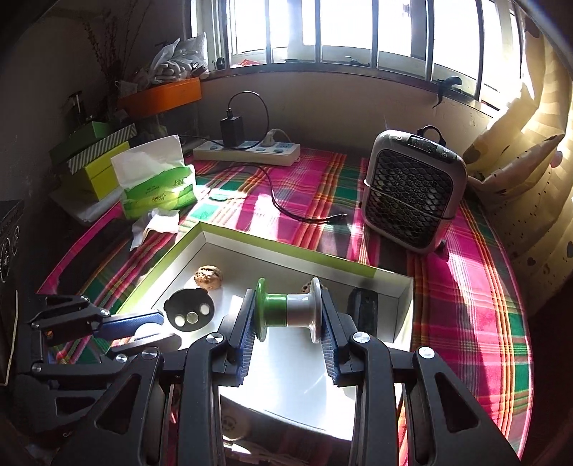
Query: Next: point (456, 189) or point (245, 121), which is closer to the camera? Answer in a sentence.
Result: Pretty sure it's point (456, 189).
Query: Quick one: depth of point (458, 224)? Roughly is fine. Answer in a sentence.
Result: Point (458, 224) sits about 11 inches away.
Query: How far is point (99, 241) from me, looking through this camera? Roughly is fine. Tell me briefly.
Result: Roughly 11 inches.
Query: In terms of distance to the camera, which is greater: point (403, 185) or point (164, 136)? Tell me briefly.
Result: point (164, 136)
Query: Estimate depth: point (305, 358). Roughly is fine. Tell me briefly.
Result: 6 inches, roughly.
